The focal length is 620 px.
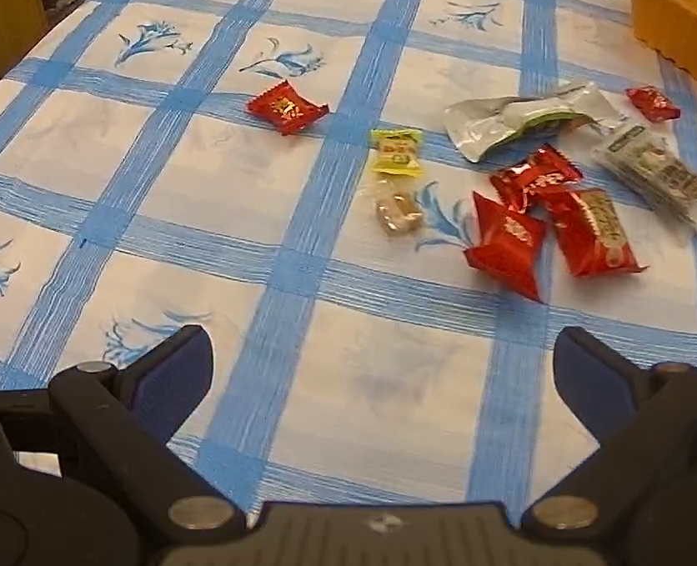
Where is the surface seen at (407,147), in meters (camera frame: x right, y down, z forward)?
(0.035, -0.081, 0.363)

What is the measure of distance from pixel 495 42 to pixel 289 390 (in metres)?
0.320

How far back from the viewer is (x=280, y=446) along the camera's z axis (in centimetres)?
27.6

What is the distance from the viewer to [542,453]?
0.902 feet

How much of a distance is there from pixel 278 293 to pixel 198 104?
0.162m

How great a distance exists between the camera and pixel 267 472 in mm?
268

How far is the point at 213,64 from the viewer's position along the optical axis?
42.5 centimetres

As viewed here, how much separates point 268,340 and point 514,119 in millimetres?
205

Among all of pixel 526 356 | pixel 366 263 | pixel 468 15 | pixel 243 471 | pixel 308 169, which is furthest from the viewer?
pixel 468 15

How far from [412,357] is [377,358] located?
1.7cm

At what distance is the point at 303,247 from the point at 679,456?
0.909ft

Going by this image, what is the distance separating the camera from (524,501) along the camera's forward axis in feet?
0.860

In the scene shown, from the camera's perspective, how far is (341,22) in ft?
1.507

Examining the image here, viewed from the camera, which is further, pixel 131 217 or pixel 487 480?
pixel 131 217

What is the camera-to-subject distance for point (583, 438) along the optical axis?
0.914 ft

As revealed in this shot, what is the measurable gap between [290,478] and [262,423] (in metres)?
0.030

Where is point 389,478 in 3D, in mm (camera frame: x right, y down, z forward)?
(17, 88, 269)

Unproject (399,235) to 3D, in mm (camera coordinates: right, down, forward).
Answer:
(28, -26, 341)

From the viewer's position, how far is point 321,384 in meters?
0.293

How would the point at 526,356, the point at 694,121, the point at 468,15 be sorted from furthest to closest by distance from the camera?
the point at 468,15 > the point at 694,121 > the point at 526,356

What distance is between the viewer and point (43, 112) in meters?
0.394

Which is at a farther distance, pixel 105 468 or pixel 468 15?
pixel 468 15
